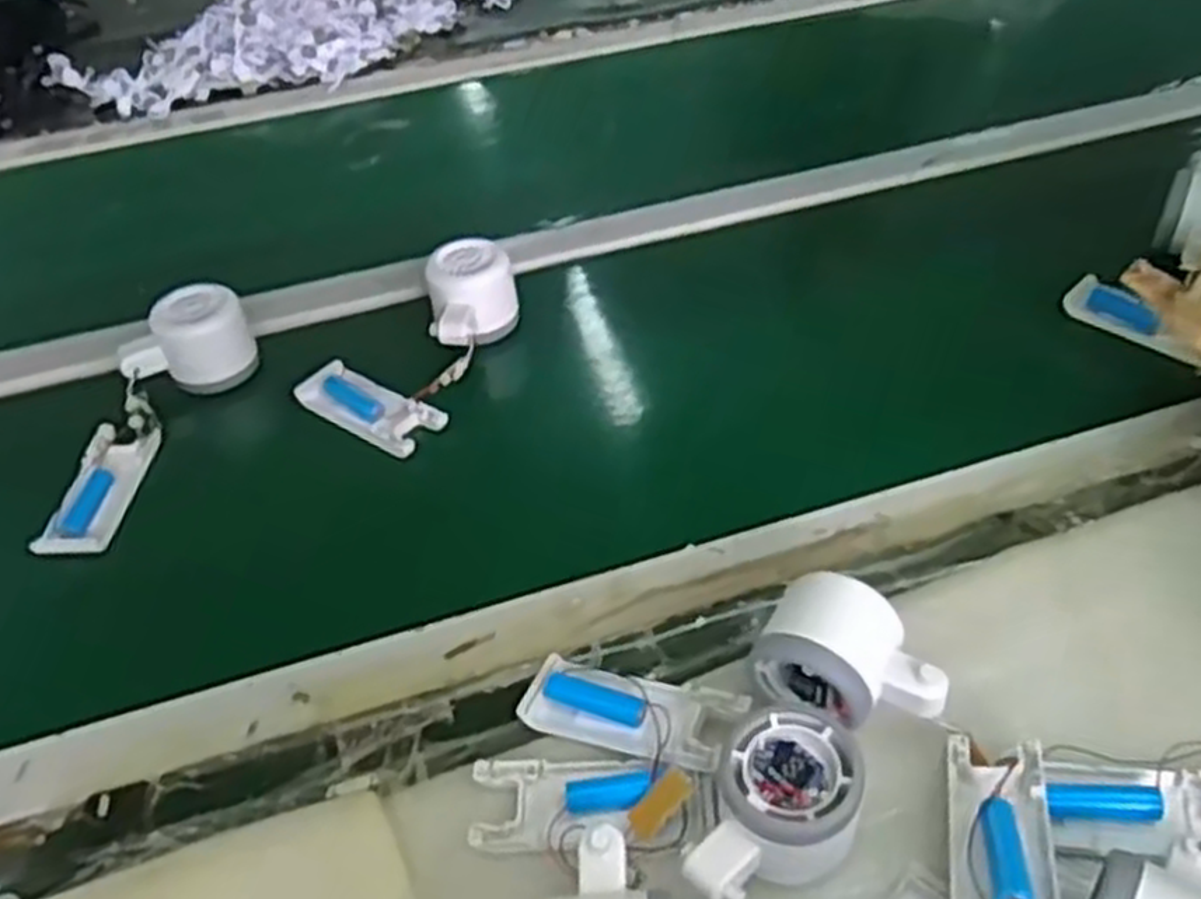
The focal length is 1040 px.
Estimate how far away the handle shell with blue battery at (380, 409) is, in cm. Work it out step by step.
Edge pixels: (314, 372), (435, 432)
Real span: about 8.7 cm
Span in pixels = sqrt((435 - 314)^2 + (432 - 372)^2) = 135 px
Depth = focal length * real span / span in pixels = 1040 * 8.7 / 135 = 67.0 cm
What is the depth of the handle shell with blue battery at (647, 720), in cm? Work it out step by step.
Edge pixels: (519, 702), (719, 747)
Real span: about 9.6 cm
Span in pixels = sqrt((719 - 519)^2 + (747 - 702)^2) = 205 px
Depth = focal length * real span / span in pixels = 1040 * 9.6 / 205 = 48.7 cm
